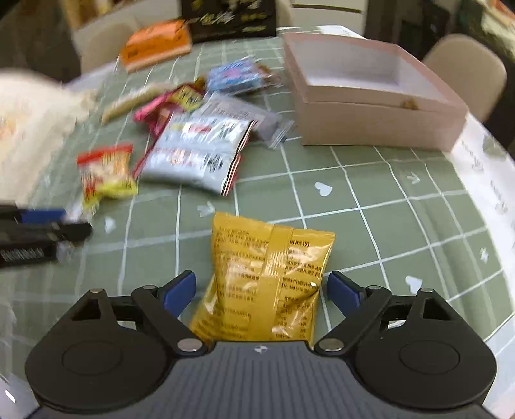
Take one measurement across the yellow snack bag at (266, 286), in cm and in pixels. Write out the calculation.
Real size: about 6.4 cm
Edges: (213, 275), (318, 297)
Apparent size = sqrt((318 - 213)^2 + (297 - 275)^2) = 107 px
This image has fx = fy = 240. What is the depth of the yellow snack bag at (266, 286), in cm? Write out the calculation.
Depth = focal length * real size / apparent size = 240 * 6.4 / 107 = 14.4 cm
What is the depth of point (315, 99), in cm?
18.7
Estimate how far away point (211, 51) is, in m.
0.411
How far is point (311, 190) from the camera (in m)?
0.199
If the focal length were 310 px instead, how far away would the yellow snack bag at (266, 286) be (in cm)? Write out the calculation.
Depth = focal length * real size / apparent size = 310 * 6.4 / 107 = 18.5 cm
